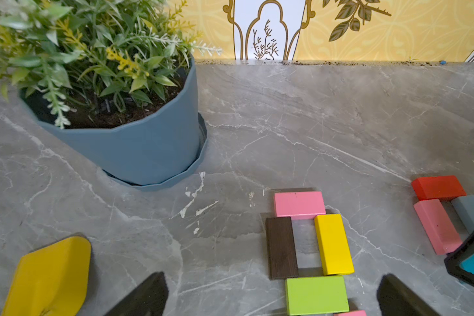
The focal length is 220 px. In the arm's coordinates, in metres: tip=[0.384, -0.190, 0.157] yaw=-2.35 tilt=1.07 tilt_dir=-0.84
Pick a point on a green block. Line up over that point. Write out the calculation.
Green block: pixel (317, 294)
Going straight down, the gripper lands at: (252, 304)
Offset right in the picture ≈ 0.063 m
Offset up in the picture ≈ 0.007 m
Picture right, in the arm's axes = (cos(yaw), sin(yaw)) = (cos(-2.35), sin(-2.35)) = (-0.703, -0.711)
Picture up, in the arm's axes = (-sin(yaw), cos(yaw)) = (0.711, -0.703)
Move = offset right * picture right + offset up * picture up = 0.063 * (-0.703, -0.711) + 0.007 * (0.711, -0.703) = (-0.039, -0.050) m
Goal = tip + move = (0.384, -0.190) + (-0.039, -0.050) = (0.345, -0.240) m
Length of the move = sqrt((-0.039)^2 + (-0.050)^2) = 0.063 m
Lined up already (within 0.02 m)? 0.063 >= 0.02, so no
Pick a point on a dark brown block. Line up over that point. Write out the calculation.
Dark brown block: pixel (280, 242)
Going straight down, the gripper lands at: (252, 304)
Offset right in the picture ≈ 0.028 m
Offset up in the picture ≈ 0.054 m
Picture right, in the arm's axes = (cos(yaw), sin(yaw)) = (cos(-2.35), sin(-2.35)) = (-0.703, -0.711)
Picture up, in the arm's axes = (-sin(yaw), cos(yaw)) = (0.711, -0.703)
Move = offset right * picture right + offset up * picture up = 0.028 * (-0.703, -0.711) + 0.054 * (0.711, -0.703) = (0.019, -0.058) m
Goal = tip + move = (0.384, -0.190) + (0.019, -0.058) = (0.403, -0.248) m
Length of the move = sqrt(0.019^2 + (-0.058)^2) = 0.061 m
Lined up already (within 0.02 m)? 0.061 >= 0.02, so no
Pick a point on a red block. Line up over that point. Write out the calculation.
Red block: pixel (434, 187)
Going straight down, the gripper lands at: (252, 304)
Offset right in the picture ≈ 0.240 m
Offset up in the picture ≈ 0.126 m
Picture right, in the arm's axes = (cos(yaw), sin(yaw)) = (cos(-2.35), sin(-2.35)) = (-0.703, -0.711)
Picture up, in the arm's axes = (-sin(yaw), cos(yaw)) = (0.711, -0.703)
Move = offset right * picture right + offset up * picture up = 0.240 * (-0.703, -0.711) + 0.126 * (0.711, -0.703) = (-0.079, -0.259) m
Goal = tip + move = (0.384, -0.190) + (-0.079, -0.259) = (0.305, -0.449) m
Length of the move = sqrt((-0.079)^2 + (-0.259)^2) = 0.271 m
Lined up already (within 0.02 m)? 0.271 >= 0.02, so no
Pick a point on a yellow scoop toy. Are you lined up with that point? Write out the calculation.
Yellow scoop toy: pixel (49, 285)
Going straight down, the gripper lands at: (252, 304)
Offset right in the picture ≈ -0.180 m
Offset up in the picture ≈ 0.012 m
Picture right, in the arm's axes = (cos(yaw), sin(yaw)) = (cos(-2.35), sin(-2.35)) = (-0.703, -0.711)
Picture up, in the arm's axes = (-sin(yaw), cos(yaw)) = (0.711, -0.703)
Move = offset right * picture right + offset up * picture up = -0.180 * (-0.703, -0.711) + 0.012 * (0.711, -0.703) = (0.135, 0.120) m
Goal = tip + move = (0.384, -0.190) + (0.135, 0.120) = (0.519, -0.070) m
Length of the move = sqrt(0.135^2 + 0.120^2) = 0.181 m
Lined up (within 0.02 m)? 0.181 >= 0.02, so no
